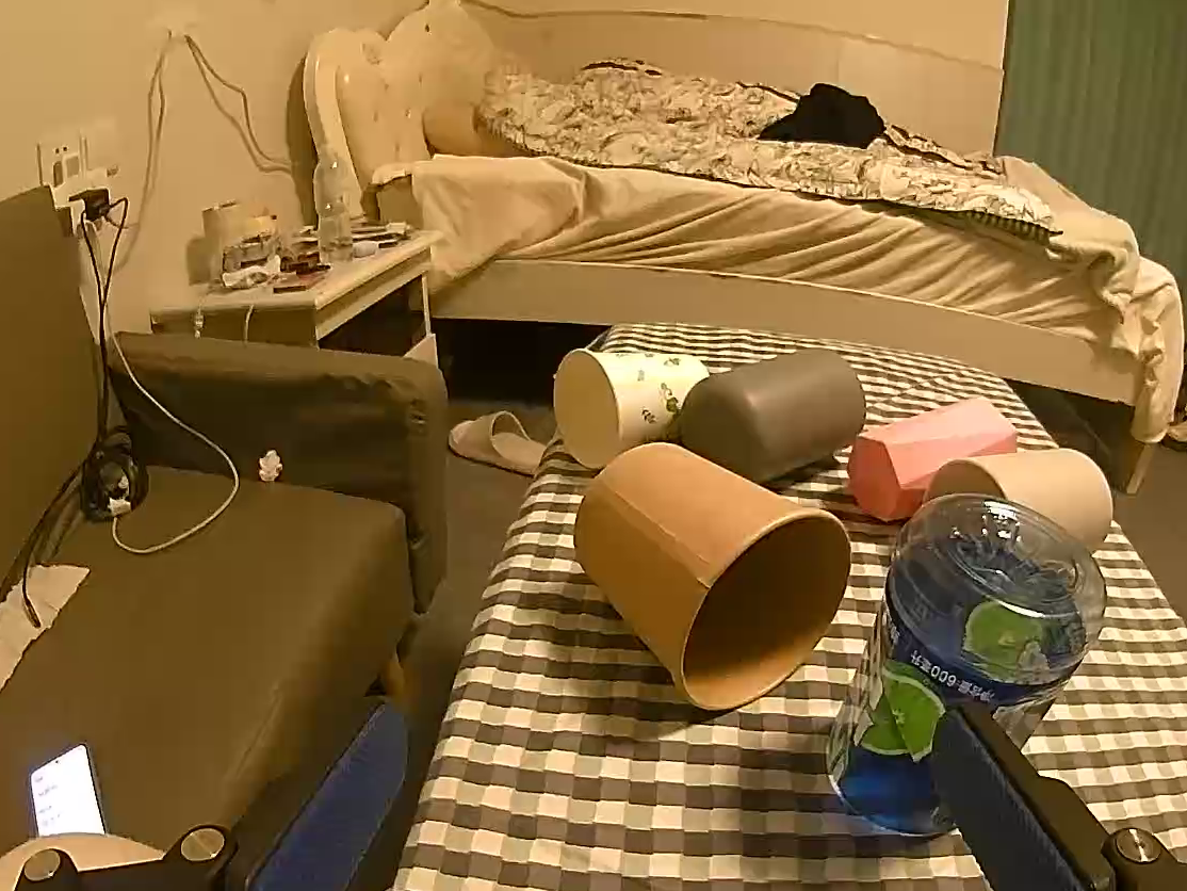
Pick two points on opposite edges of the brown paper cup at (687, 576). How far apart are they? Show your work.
Actual size ≈ 11.2 cm
Opposite edges: (575, 527), (822, 636)
Size in the image = √((822 − 575)² + (636 − 527)²) = 270 px
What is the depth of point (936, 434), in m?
0.34
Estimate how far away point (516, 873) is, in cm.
18.8
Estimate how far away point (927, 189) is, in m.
1.16
